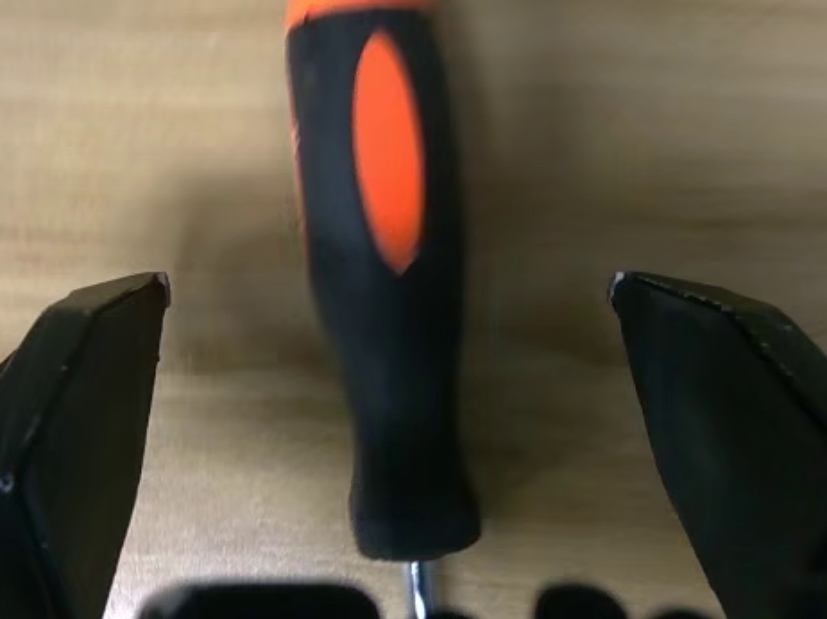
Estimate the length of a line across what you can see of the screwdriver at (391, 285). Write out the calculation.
Real size ~ 2.2 cm
Edge pixels: (313, 292), (463, 279)
Size in pixels = sqrt((463 - 313)**2 + (292 - 279)**2) = 151 px
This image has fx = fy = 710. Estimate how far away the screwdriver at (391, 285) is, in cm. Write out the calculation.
Distance from the camera = focal length * real size / size in pixels = 710 * 2.2 / 151 = 10.3 cm
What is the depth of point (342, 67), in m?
0.099
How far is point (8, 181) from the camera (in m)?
0.122
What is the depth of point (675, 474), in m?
0.086
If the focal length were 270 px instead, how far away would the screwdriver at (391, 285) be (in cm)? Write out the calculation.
Distance from the camera = focal length * real size / size in pixels = 270 * 2.2 / 151 = 3.9 cm
